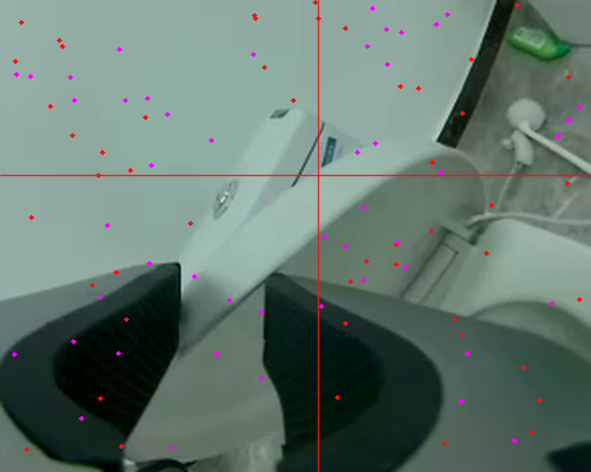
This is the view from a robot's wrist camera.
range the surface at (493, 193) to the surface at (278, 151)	0.713 meters
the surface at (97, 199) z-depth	0.679 meters
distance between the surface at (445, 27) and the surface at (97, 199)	1.139 meters
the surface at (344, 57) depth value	0.718 meters
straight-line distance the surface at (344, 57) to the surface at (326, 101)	0.131 meters
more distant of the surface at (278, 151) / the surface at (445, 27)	the surface at (445, 27)
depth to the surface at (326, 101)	0.754 meters
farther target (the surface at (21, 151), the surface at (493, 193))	the surface at (493, 193)
